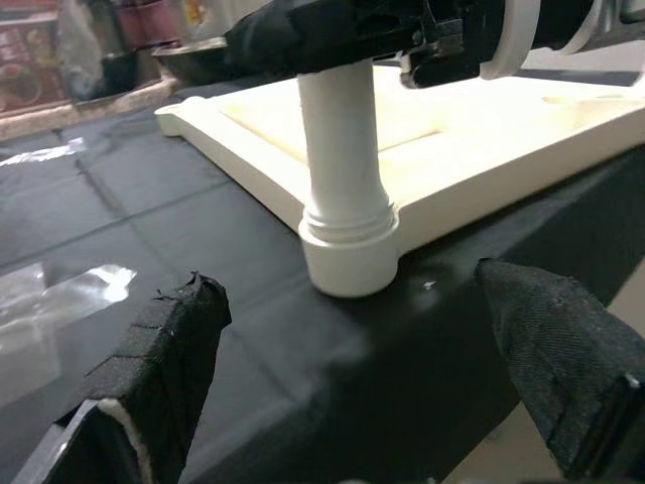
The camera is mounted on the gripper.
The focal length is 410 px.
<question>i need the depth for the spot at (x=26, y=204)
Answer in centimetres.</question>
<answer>Roughly 44.4cm</answer>
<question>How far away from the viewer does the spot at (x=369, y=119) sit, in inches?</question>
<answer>Roughly 7.6in</answer>
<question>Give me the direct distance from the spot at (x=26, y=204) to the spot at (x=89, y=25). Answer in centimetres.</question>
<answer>Roughly 87.9cm</answer>
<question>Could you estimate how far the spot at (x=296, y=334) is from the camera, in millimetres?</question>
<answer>Roughly 222mm</answer>
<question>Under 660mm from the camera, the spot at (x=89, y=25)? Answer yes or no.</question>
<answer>No</answer>
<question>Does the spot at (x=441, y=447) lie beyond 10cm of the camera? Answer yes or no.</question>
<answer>Yes</answer>
